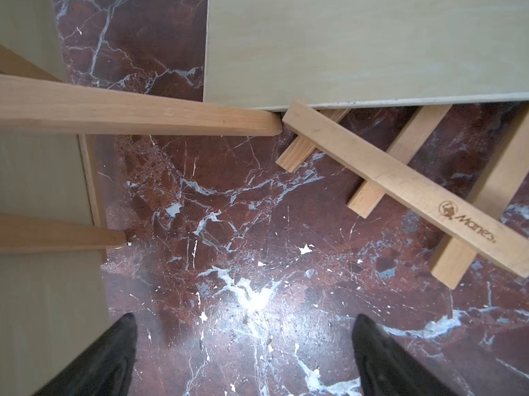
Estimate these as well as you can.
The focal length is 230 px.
How far is it, along the gripper's heading, from the fingertips to the flat board located at (384, 46)? (in mm) No need to be exact. Return JSON.
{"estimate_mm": 155}
Is the small easel located at (412, 191) inside 320 mm of the manipulator's finger tips? Return JSON.
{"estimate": true}
If the end effector should aim straight at the flat board located at (384, 46), what in-plane move is needed? (in mm) No need to be exact. Return JSON. Use signs: + is right and up.
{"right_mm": 113, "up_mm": 103}
